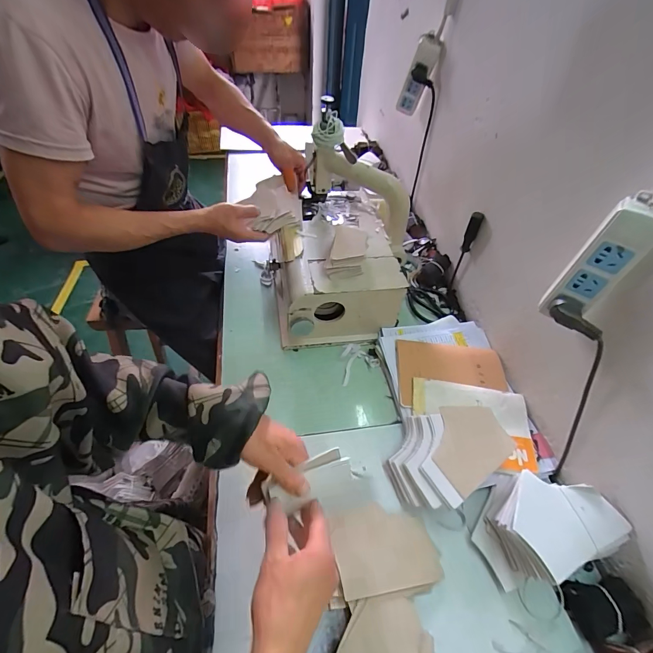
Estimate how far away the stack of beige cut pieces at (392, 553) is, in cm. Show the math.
Opposite edges: (338, 572), (437, 550)
Actual size ≈ 14.0 cm
Size in the image = sqrt((437 - 338)^2 + (572 - 550)^2) = 101 px
Focal length ≈ 340 px
Depth = focal length * actual size / size in the image = 340 * 14.0 / 101 = 47.1 cm
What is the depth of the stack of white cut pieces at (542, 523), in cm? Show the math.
Opposite edges: (472, 531), (631, 531)
Actual size ≈ 22.0 cm
Size in the image = 631 - 472 = 159 px
Depth = focal length * actual size / size in the image = 340 * 22.0 / 159 = 47.0 cm
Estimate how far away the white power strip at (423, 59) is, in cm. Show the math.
Opposite edges: (433, 35), (405, 114)
Actual size ≈ 20.7 cm
Size in the image = sqrt((433 - 405)^2 + (114 - 35)^2) = 84 px
Depth = focal length * actual size / size in the image = 340 * 20.7 / 84 = 83.8 cm
